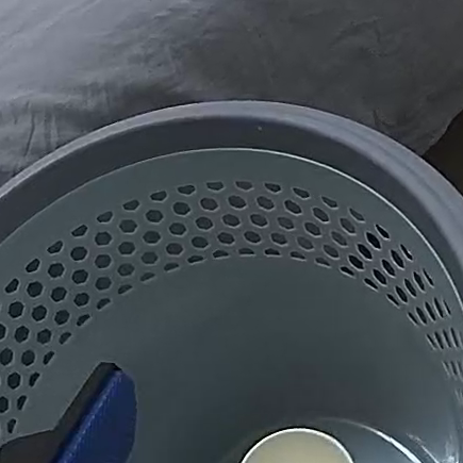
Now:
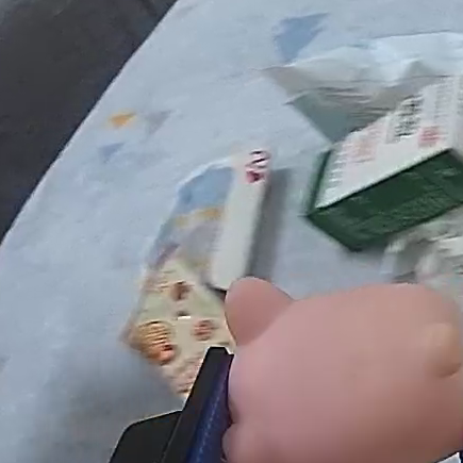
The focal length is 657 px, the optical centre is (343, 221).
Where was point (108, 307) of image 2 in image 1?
out of view
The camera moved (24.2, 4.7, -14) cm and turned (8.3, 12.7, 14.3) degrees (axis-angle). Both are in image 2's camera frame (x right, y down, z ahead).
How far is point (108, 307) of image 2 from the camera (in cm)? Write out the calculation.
Match in image 1: out of view, so can't triangulate
Estimated depth: about 28.1 cm
